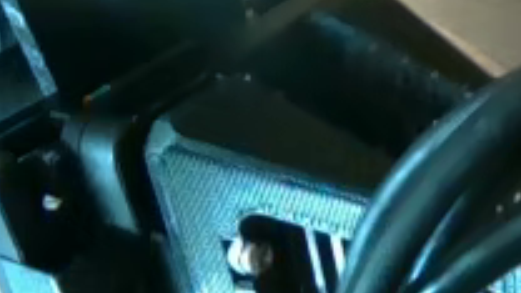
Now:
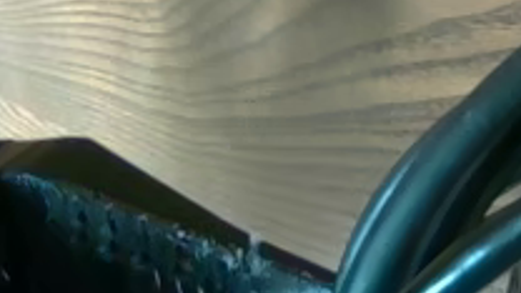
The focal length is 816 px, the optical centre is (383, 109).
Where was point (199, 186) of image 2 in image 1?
[460, 17]
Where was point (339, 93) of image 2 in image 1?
out of view
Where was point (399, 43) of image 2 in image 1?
out of view
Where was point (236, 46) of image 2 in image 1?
out of view
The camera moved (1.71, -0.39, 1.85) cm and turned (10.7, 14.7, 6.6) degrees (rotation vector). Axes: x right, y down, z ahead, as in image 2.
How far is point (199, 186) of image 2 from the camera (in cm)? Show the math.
Match in image 1: (460, 17)
Lens distortion: small
Without the rotation = (460, 17) rotated by (-10.7, -14.7, -6.6) degrees = (247, 174)
Shift in x = 247 - 199 = 48 px
Pixels from centre = 247 - 383 = -136 px
Depth = (focal length * move right - pixels from centre * move ahead) / shift = (816 * 1.71 - (-136) * 1.85) / 48 = (1395.36 - (-251.6)) / 48 = 1646.96 / 48 = 34.3 cm
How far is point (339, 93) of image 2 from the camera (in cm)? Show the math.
Match in image 1: out of view, so can't triangulate
Depth ≈ 23.1 cm
